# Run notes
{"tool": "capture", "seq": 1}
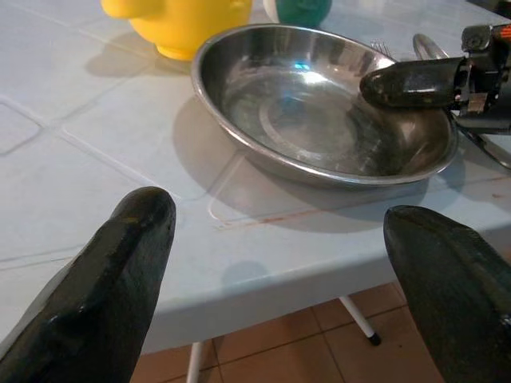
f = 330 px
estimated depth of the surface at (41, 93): 20.9 cm
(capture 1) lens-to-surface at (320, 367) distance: 81.7 cm
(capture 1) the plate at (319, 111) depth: 24.1 cm
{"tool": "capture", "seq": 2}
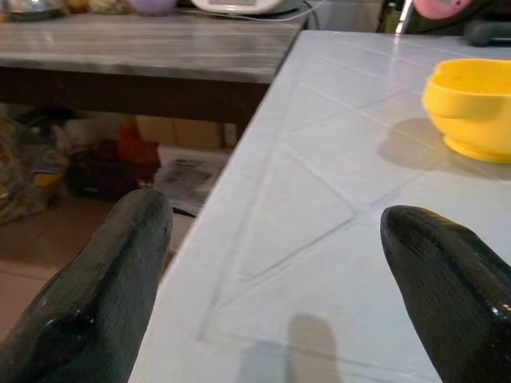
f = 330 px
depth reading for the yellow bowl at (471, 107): 21.6 cm
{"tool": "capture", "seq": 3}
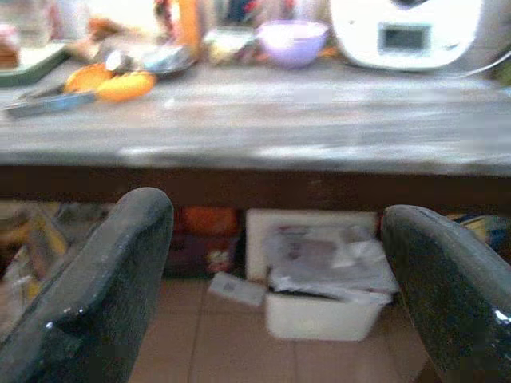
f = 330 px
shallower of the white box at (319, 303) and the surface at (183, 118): the surface at (183, 118)
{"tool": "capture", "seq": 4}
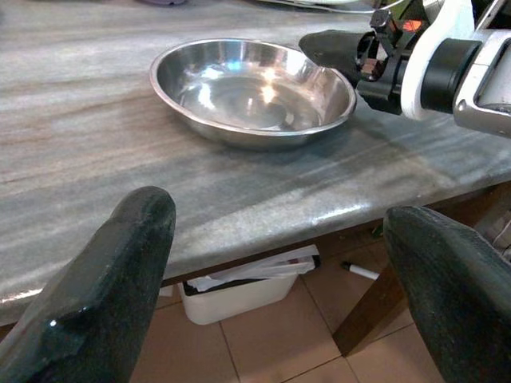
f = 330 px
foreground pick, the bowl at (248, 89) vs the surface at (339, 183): the surface at (339, 183)
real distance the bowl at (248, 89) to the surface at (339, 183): 11.4 cm
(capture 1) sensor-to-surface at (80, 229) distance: 14.4 cm
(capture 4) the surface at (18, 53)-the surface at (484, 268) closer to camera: the surface at (484, 268)
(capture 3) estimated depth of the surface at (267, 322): 95.8 cm
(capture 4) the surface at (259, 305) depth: 87.1 cm
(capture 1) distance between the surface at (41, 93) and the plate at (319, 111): 18.8 cm
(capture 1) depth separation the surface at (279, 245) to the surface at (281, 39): 9.5 cm
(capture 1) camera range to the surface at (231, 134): 15.6 cm
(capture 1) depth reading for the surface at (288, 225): 16.2 cm
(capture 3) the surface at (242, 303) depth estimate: 100.9 cm
